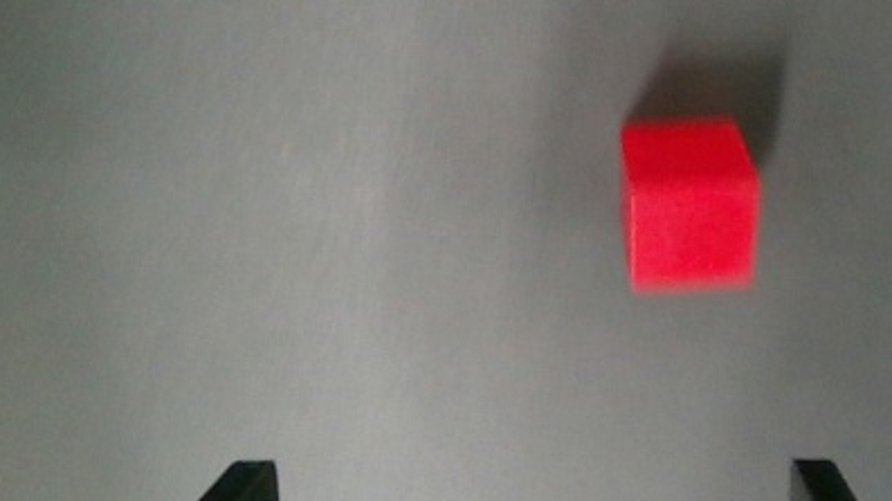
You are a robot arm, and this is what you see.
- How far off is the red cube from whoever took this picture? Use millimetres. Reply in plain English.
- The camera is 237 mm from the red cube.
- Looking at the picture, what's the actual width of the red cube? Use millimetres. Reply in plain English.
- Somewhere near 37 mm.
